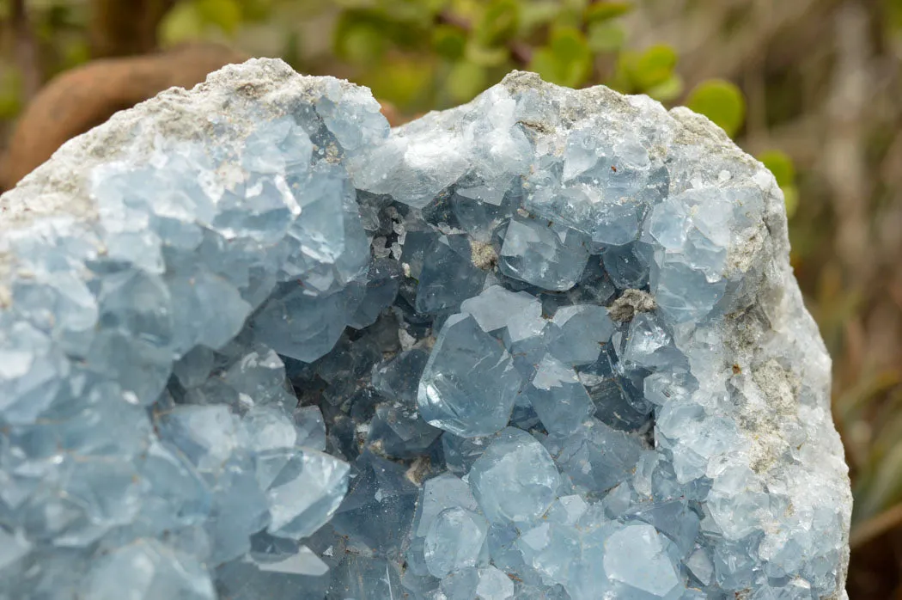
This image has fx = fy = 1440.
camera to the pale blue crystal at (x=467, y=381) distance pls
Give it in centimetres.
23.7
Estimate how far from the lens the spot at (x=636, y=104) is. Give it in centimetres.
24.8
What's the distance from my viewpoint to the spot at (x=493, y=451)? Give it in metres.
0.239
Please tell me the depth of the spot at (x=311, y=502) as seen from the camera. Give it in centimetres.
22.6
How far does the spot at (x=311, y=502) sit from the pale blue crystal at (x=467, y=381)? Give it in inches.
1.3
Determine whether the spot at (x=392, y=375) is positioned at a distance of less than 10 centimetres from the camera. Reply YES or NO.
NO
